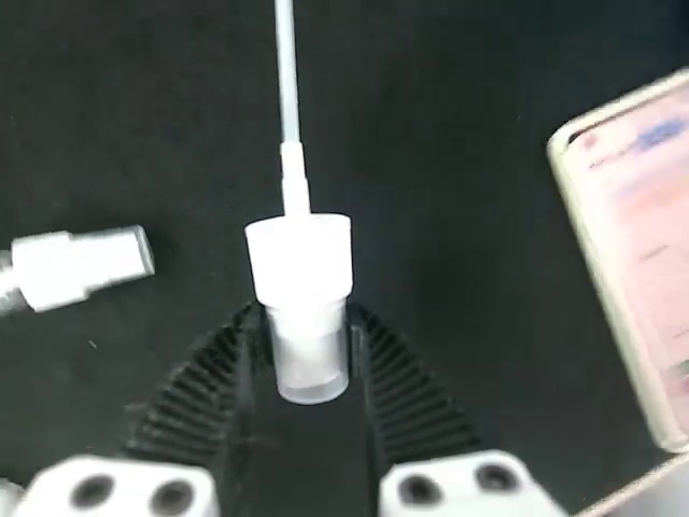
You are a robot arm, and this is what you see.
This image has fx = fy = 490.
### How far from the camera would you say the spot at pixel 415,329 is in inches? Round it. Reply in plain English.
Depth: 8 inches.

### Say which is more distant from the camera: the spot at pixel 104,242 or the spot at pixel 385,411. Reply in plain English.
The spot at pixel 104,242 is more distant.

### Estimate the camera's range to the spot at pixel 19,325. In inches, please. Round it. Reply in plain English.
Approximately 7 inches.

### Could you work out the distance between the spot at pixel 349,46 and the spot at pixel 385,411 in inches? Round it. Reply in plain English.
It comes to 6 inches.

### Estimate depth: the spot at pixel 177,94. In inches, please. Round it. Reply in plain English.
Maybe 7 inches.

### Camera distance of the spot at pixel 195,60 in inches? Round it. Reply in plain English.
7 inches.

